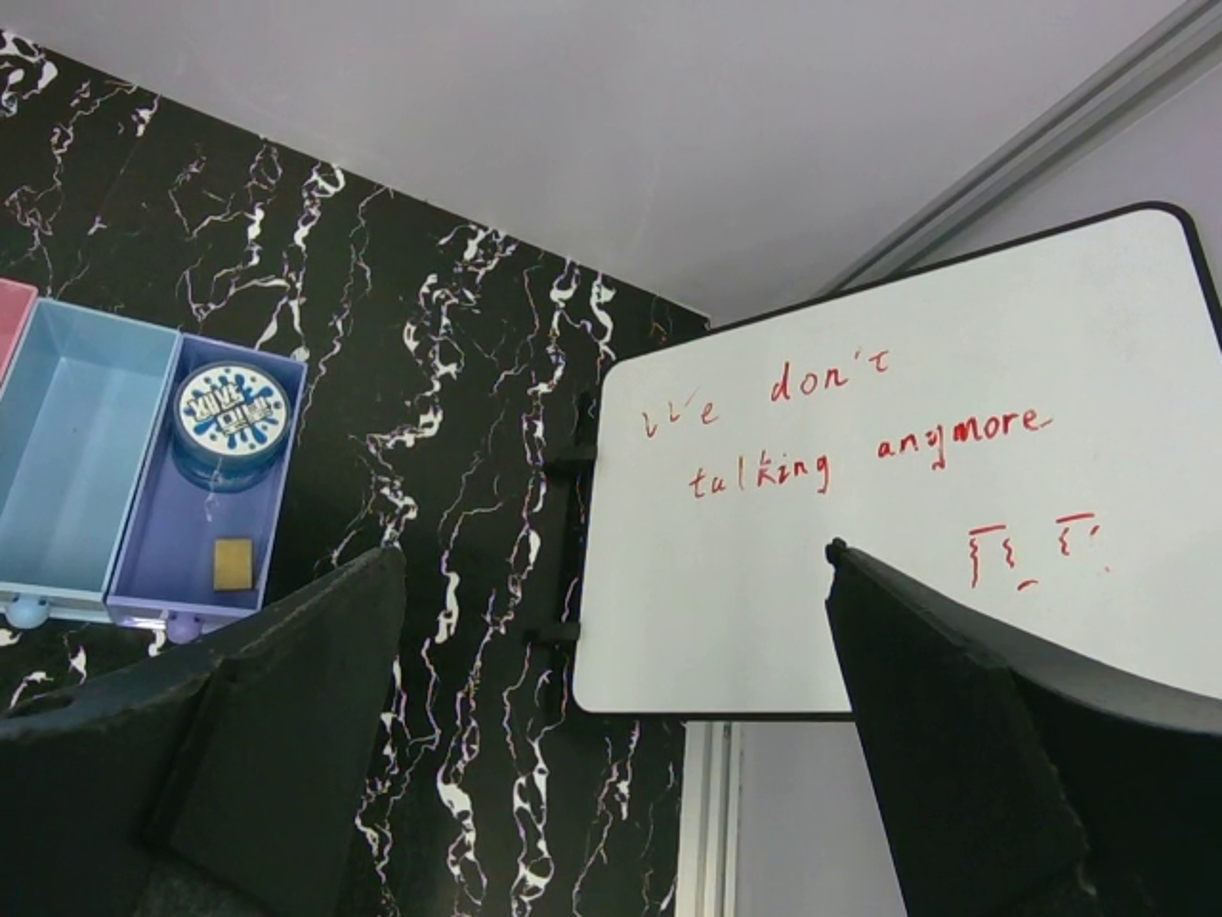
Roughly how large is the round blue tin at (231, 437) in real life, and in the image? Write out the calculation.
Real size ≈ 8.4 cm
Edges: (231, 362), (231, 491)
Size in pixels = 491 - 362 = 129 px
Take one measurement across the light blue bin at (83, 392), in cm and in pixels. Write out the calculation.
Real size ≈ 18.7 cm
Edges: (22, 625), (103, 313)
Size in pixels = sqrt((103 - 22)^2 + (625 - 313)^2) = 322 px
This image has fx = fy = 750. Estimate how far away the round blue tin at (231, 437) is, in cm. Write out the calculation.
Depth = focal length * real size / size in pixels = 750 * 8.4 / 129 = 48.8 cm
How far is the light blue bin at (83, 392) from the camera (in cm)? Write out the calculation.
Depth = focal length * real size / size in pixels = 750 * 18.7 / 322 = 43.6 cm
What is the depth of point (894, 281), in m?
0.522
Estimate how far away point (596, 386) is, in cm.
67.0
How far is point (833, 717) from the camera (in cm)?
42.7
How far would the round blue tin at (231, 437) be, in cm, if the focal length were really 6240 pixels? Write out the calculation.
Depth = focal length * real size / size in pixels = 6240 * 8.4 / 129 = 406.3 cm
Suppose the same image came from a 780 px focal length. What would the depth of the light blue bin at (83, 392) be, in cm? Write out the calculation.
Depth = focal length * real size / size in pixels = 780 * 18.7 / 322 = 45.3 cm
